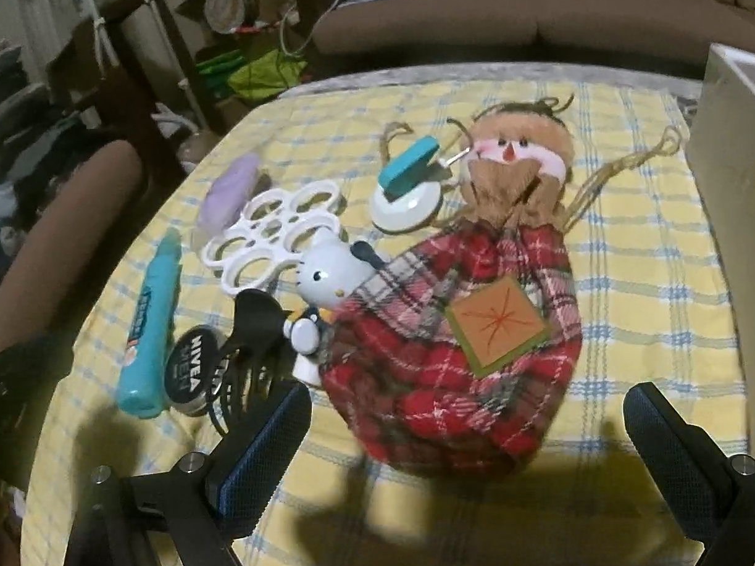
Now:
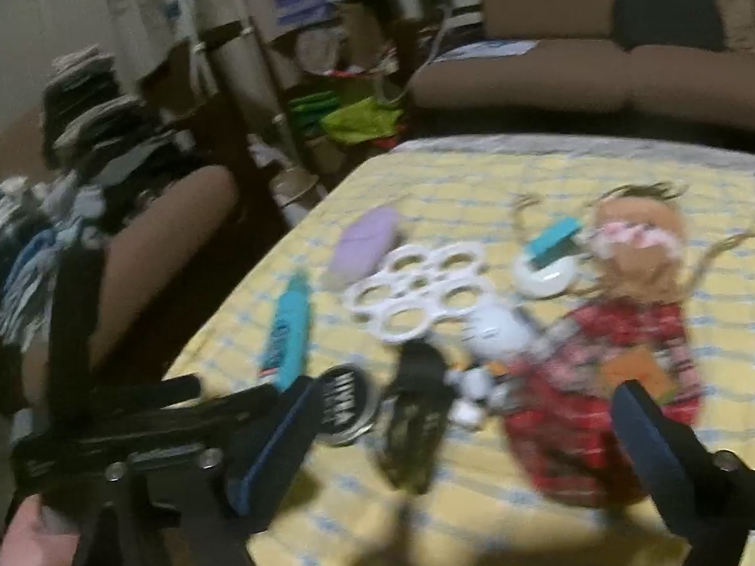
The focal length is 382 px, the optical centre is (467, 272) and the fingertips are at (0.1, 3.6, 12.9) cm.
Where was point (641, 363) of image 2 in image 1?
[504, 299]
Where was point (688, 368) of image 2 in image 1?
[566, 303]
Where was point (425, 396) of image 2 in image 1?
[254, 352]
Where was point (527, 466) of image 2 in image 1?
[353, 427]
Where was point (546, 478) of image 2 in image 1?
[375, 441]
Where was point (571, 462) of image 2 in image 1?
[403, 423]
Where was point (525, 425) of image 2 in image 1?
[342, 379]
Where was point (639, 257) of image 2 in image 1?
[504, 174]
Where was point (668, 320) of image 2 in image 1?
[540, 246]
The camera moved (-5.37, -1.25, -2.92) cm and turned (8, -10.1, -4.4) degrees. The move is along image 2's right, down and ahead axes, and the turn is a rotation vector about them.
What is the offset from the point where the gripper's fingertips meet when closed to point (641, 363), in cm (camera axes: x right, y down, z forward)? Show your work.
In image 1: (504, 299)
Lens distortion: too large to triangulate
Depth: about 19.4 cm
Right of the camera: about 9.7 cm
Down from the camera: about 5.1 cm
Offset = (right, down, depth) - fingertips = (9.7, 5.1, 19.4) - (0.1, 3.6, 12.9) = (9.6, 1.5, 6.5) cm
Would the fingertips close on that exact spot? no
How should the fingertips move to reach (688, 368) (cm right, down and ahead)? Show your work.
In image 1: (566, 303)
Lens distortion: too large to triangulate
Depth: about 18.1 cm
Right of the camera: about 12.2 cm
Down from the camera: about 5.3 cm
Offset = (right, down, depth) - fingertips = (12.2, 5.3, 18.1) - (0.1, 3.6, 12.9) = (12.1, 1.7, 5.2) cm
Would the fingertips close on that exact spot? no
